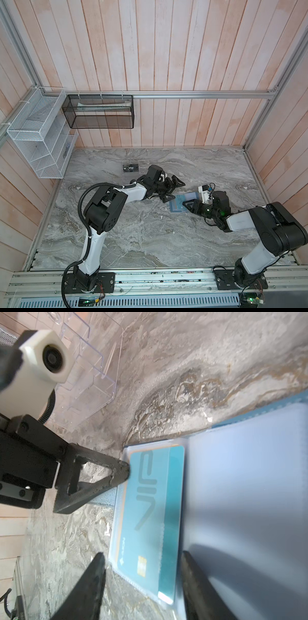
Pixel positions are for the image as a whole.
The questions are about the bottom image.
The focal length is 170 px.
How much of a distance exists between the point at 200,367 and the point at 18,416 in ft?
0.486

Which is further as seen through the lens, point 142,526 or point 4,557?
point 4,557

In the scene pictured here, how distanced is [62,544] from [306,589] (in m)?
0.311

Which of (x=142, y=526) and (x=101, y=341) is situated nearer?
(x=142, y=526)

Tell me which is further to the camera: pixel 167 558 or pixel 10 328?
pixel 10 328

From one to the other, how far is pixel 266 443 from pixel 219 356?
69 mm

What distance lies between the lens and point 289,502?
7.4 centimetres

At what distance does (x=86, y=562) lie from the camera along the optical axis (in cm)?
20.8

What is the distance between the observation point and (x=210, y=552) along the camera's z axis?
0.092m

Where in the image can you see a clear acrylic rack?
[91,365]

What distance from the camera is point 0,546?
1.952ft

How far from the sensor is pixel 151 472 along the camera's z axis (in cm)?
12.5

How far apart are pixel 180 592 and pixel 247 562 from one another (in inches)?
1.60

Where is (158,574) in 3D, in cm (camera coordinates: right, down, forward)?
(0.2, 6.2, 10.7)

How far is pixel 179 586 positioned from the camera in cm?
9.8

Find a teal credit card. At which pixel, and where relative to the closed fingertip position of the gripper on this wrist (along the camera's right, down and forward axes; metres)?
[155,511], offset (0.008, -0.020, 0.022)

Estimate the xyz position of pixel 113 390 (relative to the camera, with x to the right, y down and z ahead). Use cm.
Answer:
(-5.7, -9.7, 23.1)

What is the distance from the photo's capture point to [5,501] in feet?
0.439

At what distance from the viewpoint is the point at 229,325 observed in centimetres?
11.6
